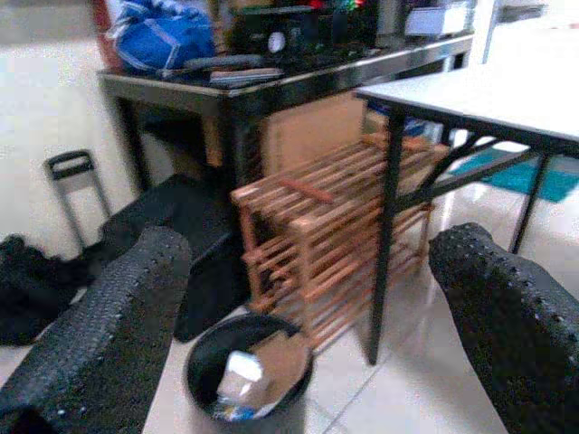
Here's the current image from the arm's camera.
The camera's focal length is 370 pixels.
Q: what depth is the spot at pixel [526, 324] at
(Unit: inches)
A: about 2.7 inches
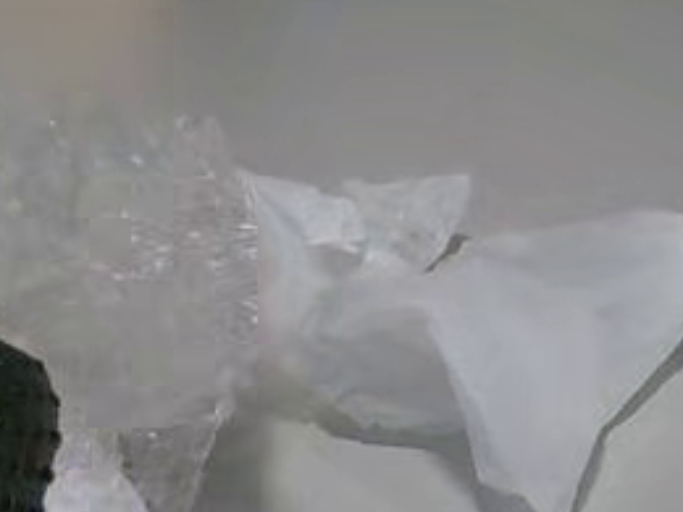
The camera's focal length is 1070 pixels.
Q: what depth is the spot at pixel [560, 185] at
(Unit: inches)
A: about 12.1 inches
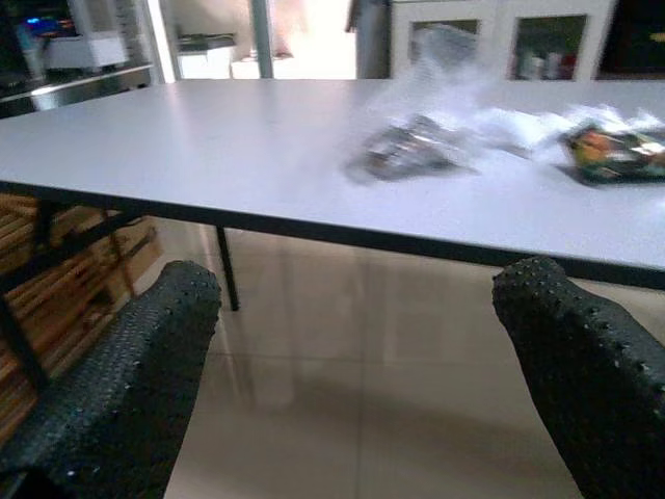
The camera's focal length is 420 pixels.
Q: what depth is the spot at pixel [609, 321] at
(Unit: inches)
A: about 2.7 inches
